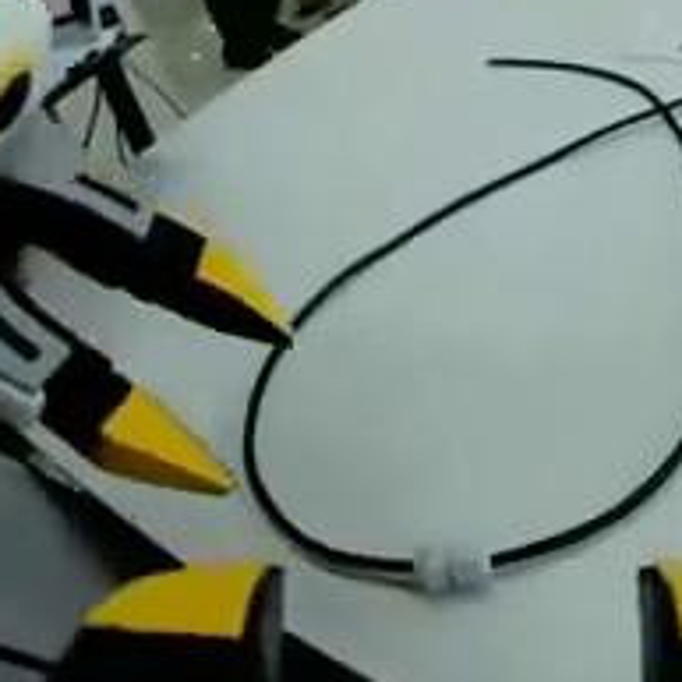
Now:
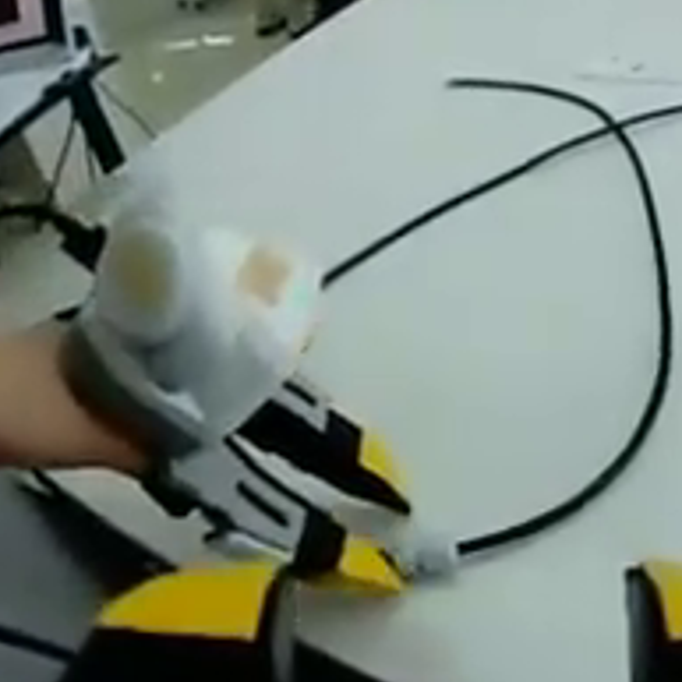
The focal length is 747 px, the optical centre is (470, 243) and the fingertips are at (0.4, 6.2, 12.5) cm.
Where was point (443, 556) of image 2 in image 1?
[475, 568]
